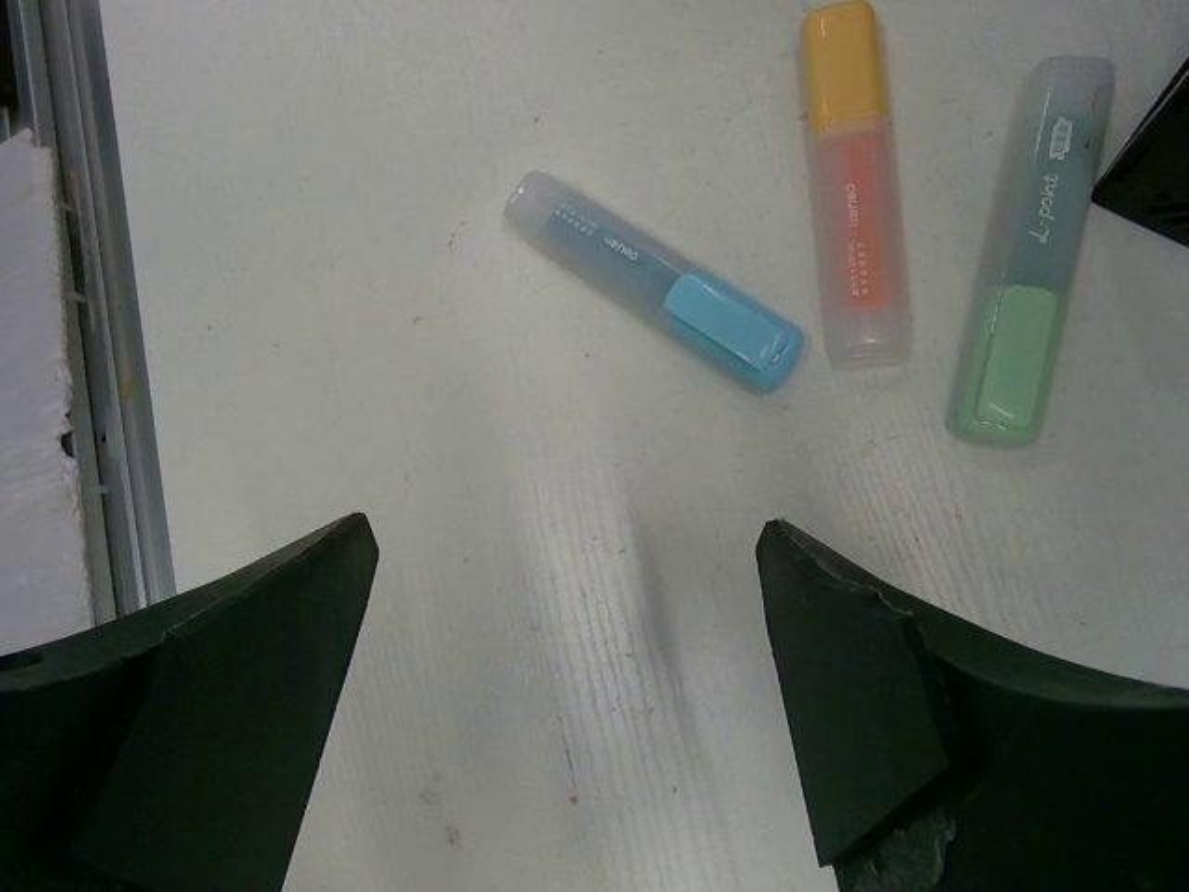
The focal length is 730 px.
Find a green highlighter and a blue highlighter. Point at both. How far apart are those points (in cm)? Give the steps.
Green highlighter: at (1022, 261), depth ≈ 21.1 cm
Blue highlighter: at (660, 279), depth ≈ 24.2 cm
Difference in the image plane ≈ 10.4 cm
Depth difference = 24.2 − 21.1 = 3.1 cm
Total distance = √(difference in the image plane² + depth difference²) = √(10.4² + 3.1²) = 10.9 cm
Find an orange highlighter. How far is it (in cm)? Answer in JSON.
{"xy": [853, 186], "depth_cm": 22.6}
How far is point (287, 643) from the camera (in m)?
0.110
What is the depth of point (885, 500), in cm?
22.8
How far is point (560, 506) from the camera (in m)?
0.259
